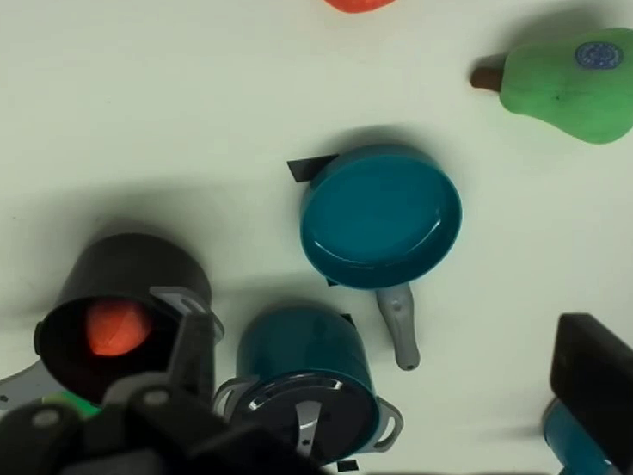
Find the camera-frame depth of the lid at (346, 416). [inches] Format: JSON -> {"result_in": 18.6}
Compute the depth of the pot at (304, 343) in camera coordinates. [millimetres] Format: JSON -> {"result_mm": 470}
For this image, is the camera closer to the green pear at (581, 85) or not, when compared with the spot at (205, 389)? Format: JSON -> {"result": false}
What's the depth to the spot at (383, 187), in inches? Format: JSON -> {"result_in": 18.0}
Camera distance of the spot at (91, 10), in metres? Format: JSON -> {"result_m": 0.375}
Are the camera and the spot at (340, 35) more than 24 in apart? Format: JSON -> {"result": false}
